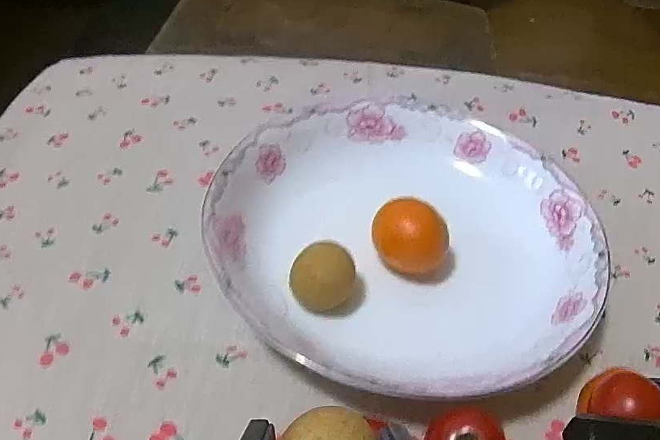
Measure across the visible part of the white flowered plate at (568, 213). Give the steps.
Real size ≈ 17.9 cm
Opposite edges: (200, 225), (609, 275)
Apparent size = √((609 − 200)² + (275 − 225)²) = 412 px
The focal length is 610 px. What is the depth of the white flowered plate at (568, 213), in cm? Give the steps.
Depth = focal length × real size / apparent size = 610 × 17.9 / 412 = 26.5 cm
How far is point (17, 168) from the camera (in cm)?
31.5
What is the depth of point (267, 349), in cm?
25.2
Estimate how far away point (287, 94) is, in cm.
37.8
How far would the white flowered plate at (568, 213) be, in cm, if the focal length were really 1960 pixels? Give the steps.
Depth = focal length × real size / apparent size = 1960 × 17.9 / 412 = 85.2 cm
